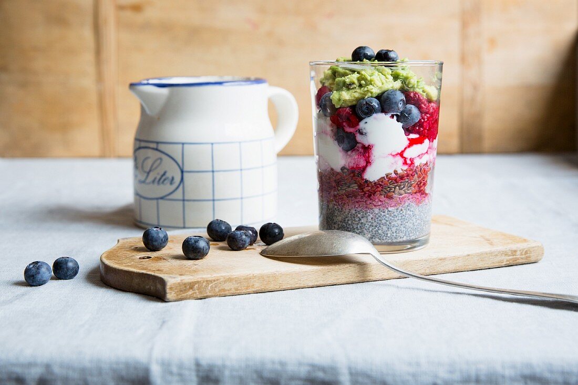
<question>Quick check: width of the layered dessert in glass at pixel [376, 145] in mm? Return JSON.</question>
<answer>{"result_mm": 75}</answer>
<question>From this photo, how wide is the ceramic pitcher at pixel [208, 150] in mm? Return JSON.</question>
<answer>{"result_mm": 134}</answer>
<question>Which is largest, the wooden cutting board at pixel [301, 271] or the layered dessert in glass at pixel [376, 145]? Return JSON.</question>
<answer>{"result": "wooden cutting board"}</answer>
